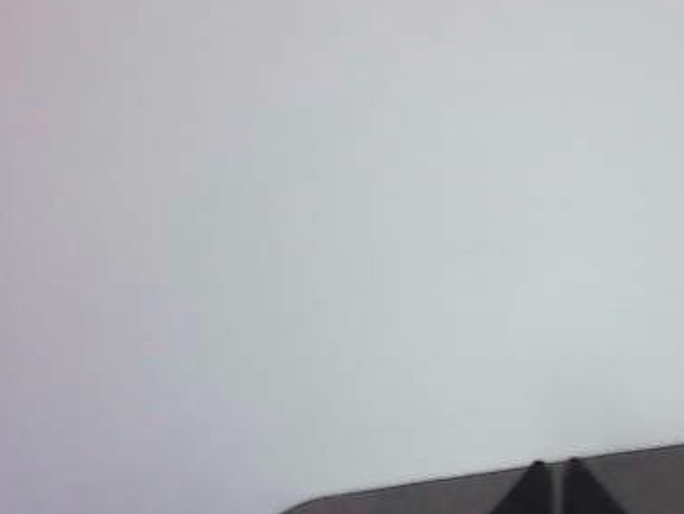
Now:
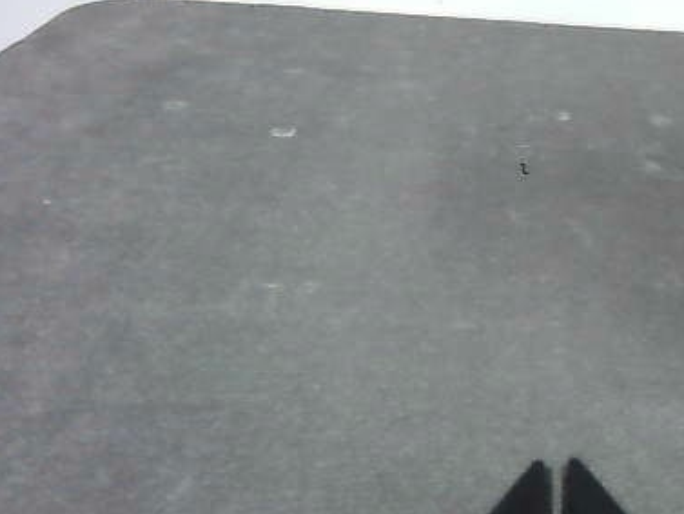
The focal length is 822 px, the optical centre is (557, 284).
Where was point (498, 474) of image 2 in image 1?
out of view
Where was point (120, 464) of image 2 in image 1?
out of view
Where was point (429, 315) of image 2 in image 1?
out of view
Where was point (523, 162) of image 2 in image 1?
out of view
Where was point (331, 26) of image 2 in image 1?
[466, 499]
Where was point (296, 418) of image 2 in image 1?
out of view
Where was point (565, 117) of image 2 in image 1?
out of view
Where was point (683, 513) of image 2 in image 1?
out of view
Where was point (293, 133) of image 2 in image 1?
out of view
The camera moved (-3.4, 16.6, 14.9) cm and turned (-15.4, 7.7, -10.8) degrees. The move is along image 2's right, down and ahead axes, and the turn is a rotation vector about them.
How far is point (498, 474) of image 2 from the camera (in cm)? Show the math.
Match in image 1: out of view, so can't triangulate
Depth by eye ≈ 28.0 cm
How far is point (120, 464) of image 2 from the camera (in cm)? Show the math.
Match in image 1: out of view, so can't triangulate
Depth by eye ≈ 27.1 cm
